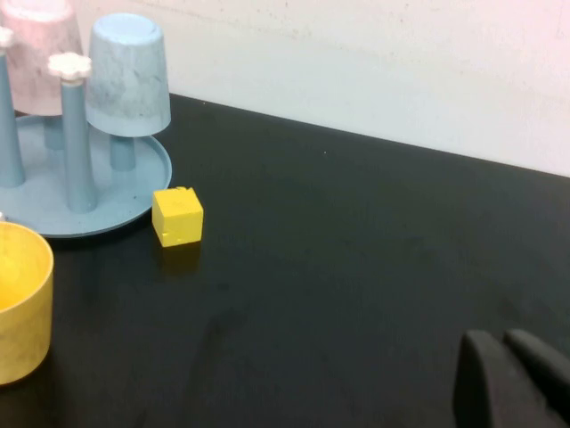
- Tell me the distance from the viewpoint to pixel (x=186, y=210).
Options: 22 centimetres | 45 centimetres
- 45 centimetres
- Between pixel (x=186, y=210) and pixel (x=427, y=141), how far is it?
Options: 23 centimetres | 34 centimetres
- 34 centimetres
- Let me check the distance from pixel (x=134, y=349) to pixel (x=549, y=42).
Options: 88 centimetres | 50 centimetres | 29 centimetres | 154 centimetres
- 50 centimetres
